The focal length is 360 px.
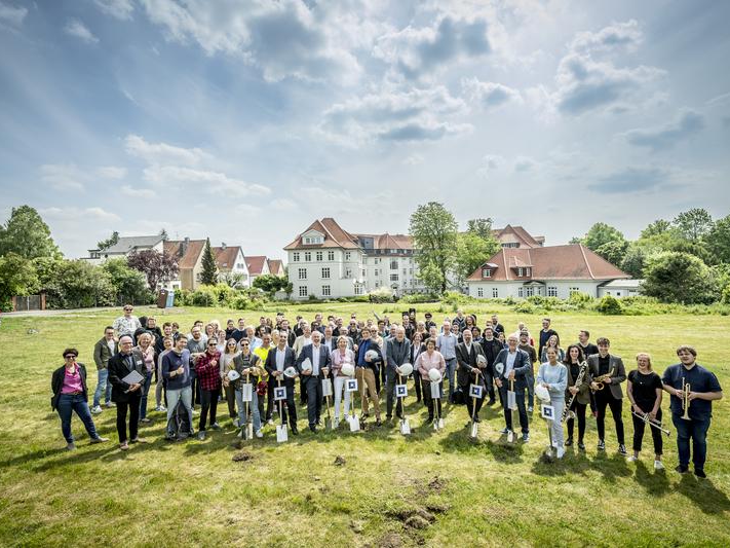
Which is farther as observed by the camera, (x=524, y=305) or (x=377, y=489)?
(x=524, y=305)

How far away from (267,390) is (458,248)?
5208 centimetres

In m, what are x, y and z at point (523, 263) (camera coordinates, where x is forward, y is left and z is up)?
(51.50, -22.85, 1.43)

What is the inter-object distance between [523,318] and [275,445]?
2722 cm

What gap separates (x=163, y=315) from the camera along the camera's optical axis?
1291 inches

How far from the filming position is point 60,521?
527 centimetres

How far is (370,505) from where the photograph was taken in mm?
5536

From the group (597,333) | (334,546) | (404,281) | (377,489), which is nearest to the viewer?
(334,546)

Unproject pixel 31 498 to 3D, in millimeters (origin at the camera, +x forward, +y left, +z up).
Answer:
(5850, 5267, -3543)

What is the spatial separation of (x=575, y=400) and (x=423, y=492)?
368cm

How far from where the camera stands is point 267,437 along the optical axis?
8.04 meters

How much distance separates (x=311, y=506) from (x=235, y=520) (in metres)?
1.08

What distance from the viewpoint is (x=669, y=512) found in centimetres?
516

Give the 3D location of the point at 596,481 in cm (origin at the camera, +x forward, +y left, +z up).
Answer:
(599, -390, -350)

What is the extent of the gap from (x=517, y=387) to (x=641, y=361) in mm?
2214

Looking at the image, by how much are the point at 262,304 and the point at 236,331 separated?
103 feet

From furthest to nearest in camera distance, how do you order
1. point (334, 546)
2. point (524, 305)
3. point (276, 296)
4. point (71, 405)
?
point (276, 296) → point (524, 305) → point (71, 405) → point (334, 546)

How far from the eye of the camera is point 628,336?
765 inches

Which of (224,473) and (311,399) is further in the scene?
(311,399)

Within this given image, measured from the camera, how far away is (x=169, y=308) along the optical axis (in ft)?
127

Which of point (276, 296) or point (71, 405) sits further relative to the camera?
point (276, 296)

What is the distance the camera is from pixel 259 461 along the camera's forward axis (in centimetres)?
694

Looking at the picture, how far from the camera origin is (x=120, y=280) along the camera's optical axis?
43.9m
